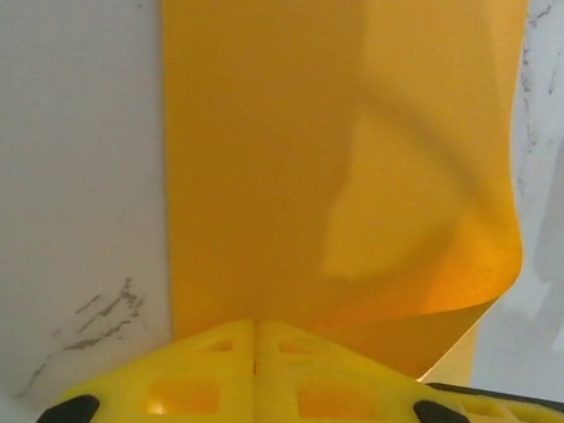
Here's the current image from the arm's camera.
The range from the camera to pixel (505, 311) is 16.1 centimeters.
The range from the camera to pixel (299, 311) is 10.0 centimeters.
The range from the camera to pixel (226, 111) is 7.8 centimeters.
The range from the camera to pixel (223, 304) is 8.8 centimeters.
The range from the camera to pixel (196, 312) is 8.5 centimeters.
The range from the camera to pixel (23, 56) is 5.8 centimeters.
